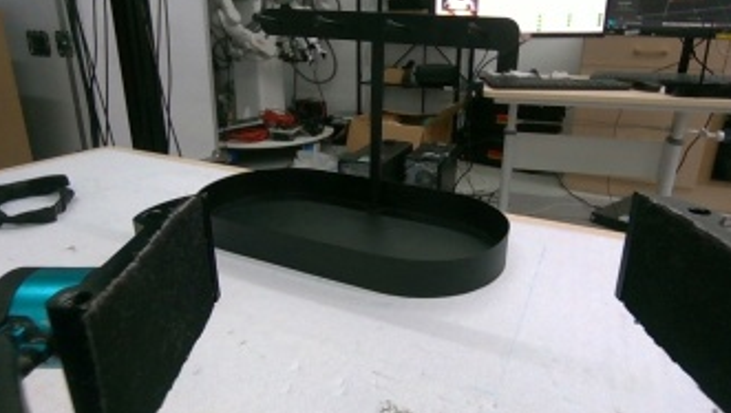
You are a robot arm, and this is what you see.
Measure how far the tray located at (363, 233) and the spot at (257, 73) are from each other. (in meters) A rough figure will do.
2.9
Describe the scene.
A black oval tray with an upright post and a horizontal bar stands on a white tabletop, seen between two dark gripper jaws. Behind it is a cluttered workspace with shelves, a cardboard box, cables and a desk with monitors.
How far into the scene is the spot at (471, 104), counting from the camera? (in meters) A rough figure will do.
2.9
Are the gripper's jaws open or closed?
Open, with nothing between them.
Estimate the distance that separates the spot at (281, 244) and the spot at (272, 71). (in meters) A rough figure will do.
3.1
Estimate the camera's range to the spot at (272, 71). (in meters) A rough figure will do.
3.2
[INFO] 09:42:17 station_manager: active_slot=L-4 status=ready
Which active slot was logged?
The logged active slot is L-4.
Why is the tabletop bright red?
It isn't red; it's white.
